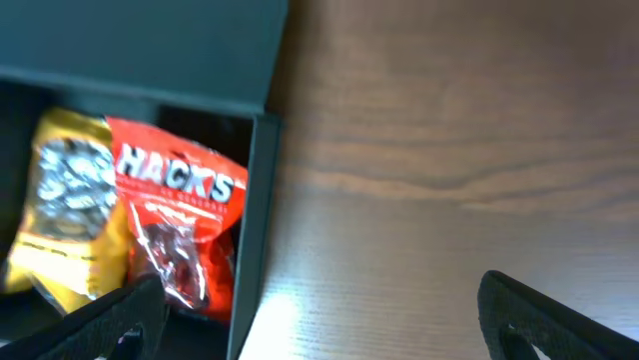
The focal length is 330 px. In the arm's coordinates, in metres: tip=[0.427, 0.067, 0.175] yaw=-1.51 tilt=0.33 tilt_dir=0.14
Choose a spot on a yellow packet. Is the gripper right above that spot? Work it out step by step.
Yellow packet: pixel (69, 190)
Spot straight below the gripper: (323, 197)
Error right in the image ≈ -0.197 m
Error up in the image ≈ 0.010 m
Image right, in the arm's axes = (cos(yaw), sin(yaw)) = (cos(-1.51), sin(-1.51)) = (0.061, -0.998)
Image up, in the arm's axes = (-sin(yaw), cos(yaw)) = (0.998, 0.061)
Move = error right × image right + error up × image up = -0.197 × (0.061, -0.998) + 0.010 × (0.998, 0.061) = (-0.002, 0.197) m
Target = tip + move = (0.427, 0.067) + (-0.002, 0.197) = (0.425, 0.264) m
Length of the move = √((-0.002)² + 0.197²) = 0.197 m
Lined up (within 0.02 m)? 0.197 ≥ 0.02, so no
